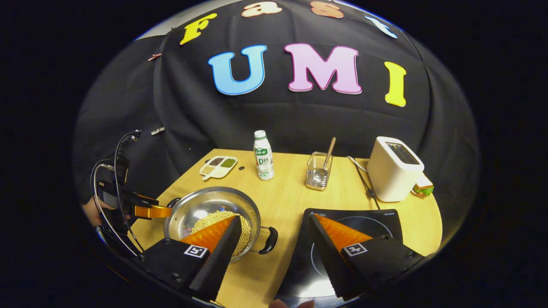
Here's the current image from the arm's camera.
- Are the camera and the spot at pixel <280, 220> separated by more than 68 centimeters? Reply YES or NO.
- NO
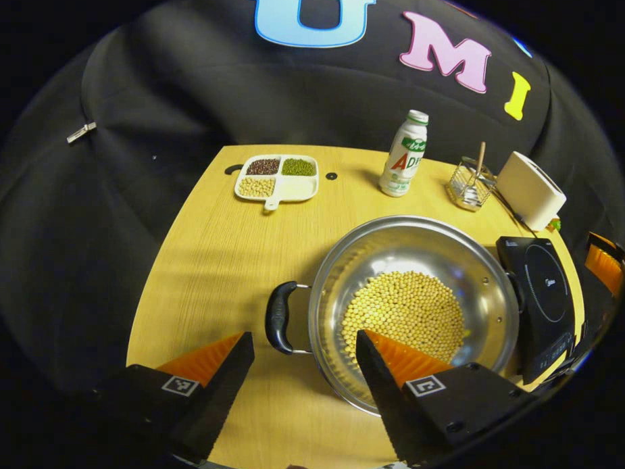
- Are the camera and the spot at pixel <350, 193> separated by more than 100 centimeters? Reply YES or NO.
- NO
